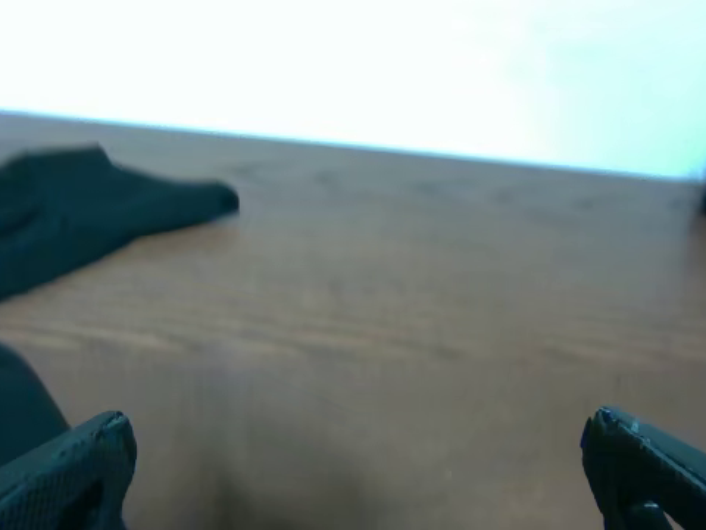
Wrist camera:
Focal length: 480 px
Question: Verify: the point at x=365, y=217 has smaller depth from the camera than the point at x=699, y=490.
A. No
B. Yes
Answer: A

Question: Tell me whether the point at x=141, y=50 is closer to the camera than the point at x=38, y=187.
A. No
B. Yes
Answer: A

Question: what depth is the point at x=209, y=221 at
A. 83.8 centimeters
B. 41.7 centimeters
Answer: B

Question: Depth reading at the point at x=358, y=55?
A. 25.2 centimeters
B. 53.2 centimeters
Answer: B

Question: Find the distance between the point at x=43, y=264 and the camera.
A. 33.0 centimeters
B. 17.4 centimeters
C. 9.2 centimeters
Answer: A

